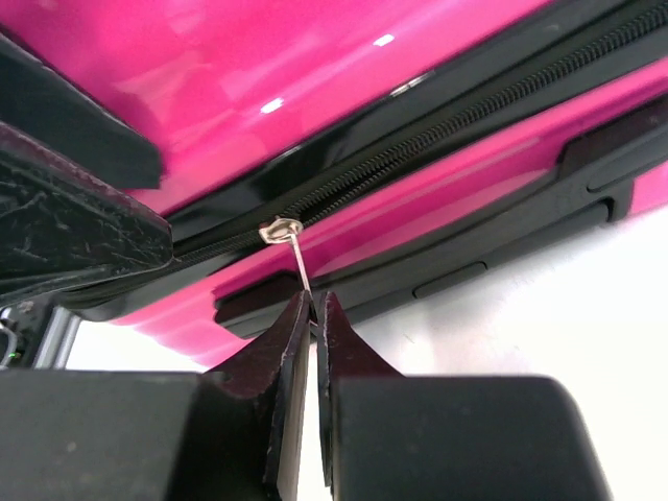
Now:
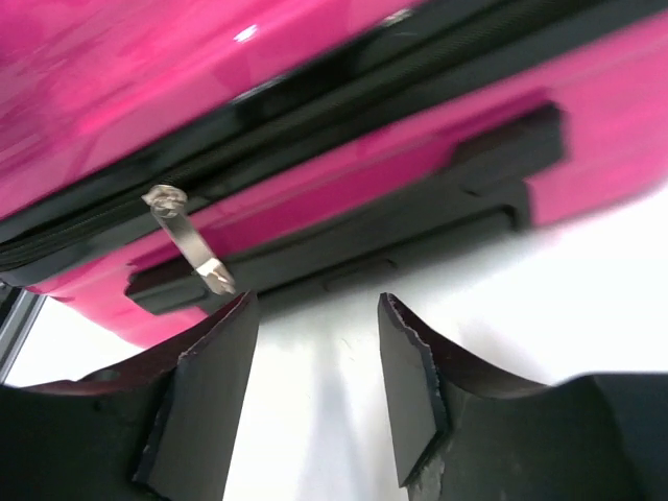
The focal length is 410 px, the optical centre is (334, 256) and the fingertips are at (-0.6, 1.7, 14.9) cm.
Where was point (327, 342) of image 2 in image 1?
[388, 340]
